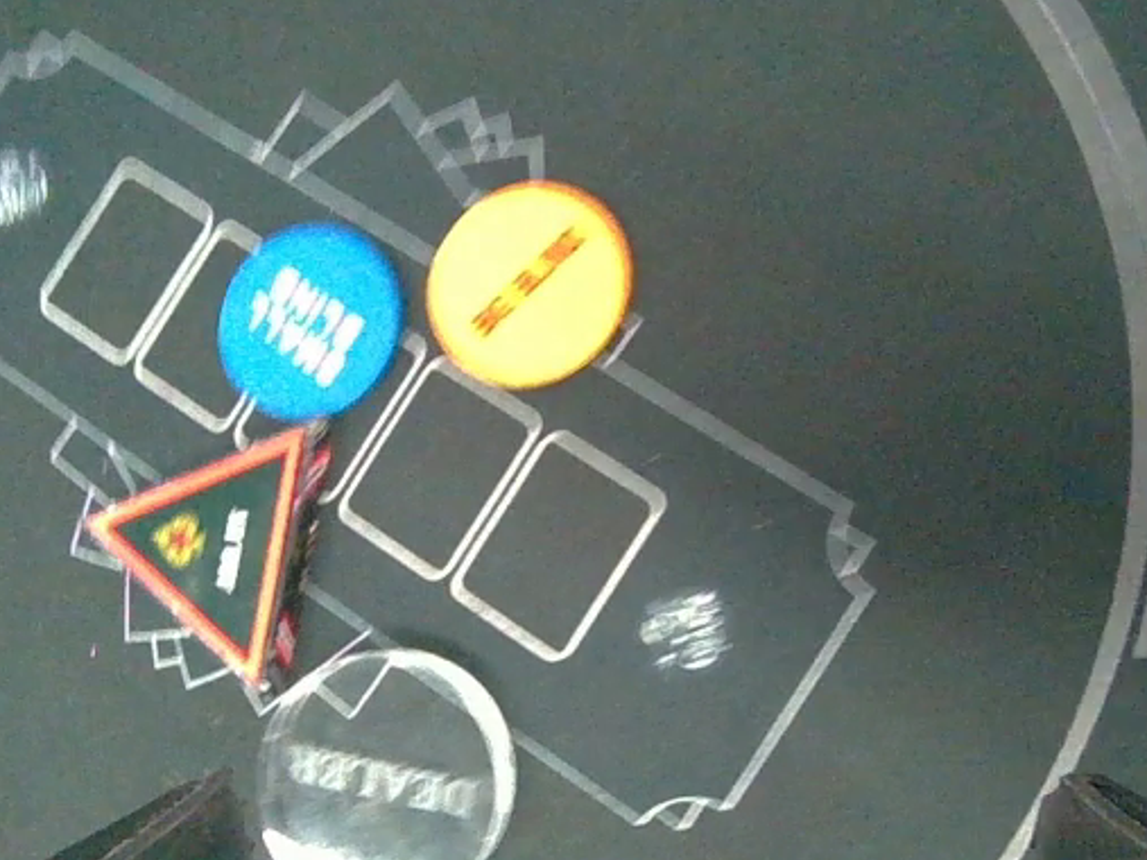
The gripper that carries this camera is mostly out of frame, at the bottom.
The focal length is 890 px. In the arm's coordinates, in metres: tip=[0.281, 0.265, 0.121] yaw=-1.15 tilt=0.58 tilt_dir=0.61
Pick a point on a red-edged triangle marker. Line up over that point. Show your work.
Red-edged triangle marker: at (209, 537)
Going straight down, the gripper lands at: (697, 715)
Error right in the image ≈ -0.117 m
Error up in the image ≈ 0.042 m
Image right, in the arm's axes = (cos(yaw), sin(yaw)) = (cos(-1.15), sin(-1.15)) = (0.408, -0.913)
Image up, in the arm's axes = (-sin(yaw), cos(yaw)) = (0.913, 0.408)
Move = error right * image right + error up * image up = -0.117 * (0.408, -0.913) + 0.042 * (0.913, 0.408) = (-0.009, 0.124) m
New position = tip + move = (0.281, 0.265) + (-0.009, 0.124) = (0.272, 0.389) m
Distance to move = sqrt((-0.009)^2 + 0.124^2) = 0.124 m
Lined up already (within 0.02 m)? 0.124 >= 0.02, so no
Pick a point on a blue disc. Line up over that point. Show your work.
Blue disc: at (311, 322)
Going straight down, the gripper lands at: (697, 715)
Error right in the image ≈ -0.095 m
Error up in the image ≈ 0.097 m
Image right, in the arm's axes = (cos(yaw), sin(yaw)) = (cos(-1.15), sin(-1.15)) = (0.408, -0.913)
Image up, in the arm's axes = (-sin(yaw), cos(yaw)) = (0.913, 0.408)
Move = error right * image right + error up * image up = -0.095 * (0.408, -0.913) + 0.097 * (0.913, 0.408) = (0.050, 0.126) m
New position = tip + move = (0.281, 0.265) + (0.050, 0.126) = (0.331, 0.391) m
Distance to move = sqrt(0.050^2 + 0.126^2) = 0.136 m
Lined up already (within 0.02 m)? 0.136 >= 0.02, so no
